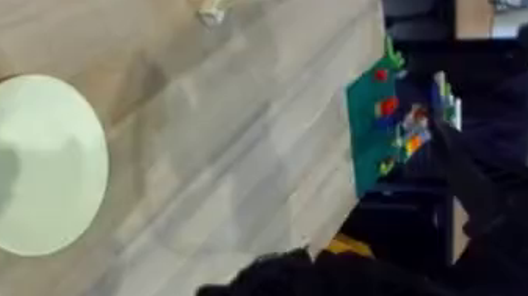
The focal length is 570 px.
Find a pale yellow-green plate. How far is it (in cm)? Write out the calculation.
Pixel: (32, 152)
Edges: (32, 75), (32, 254)
Apparent size = 254 - 75 = 179 px
Physical size ≈ 11.2 cm
Depth = focal length × physical size / apparent size = 570 × 11.2 / 179 = 35.7 cm
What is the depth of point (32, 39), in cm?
35.6
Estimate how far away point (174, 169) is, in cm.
48.0
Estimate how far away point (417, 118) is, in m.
0.77
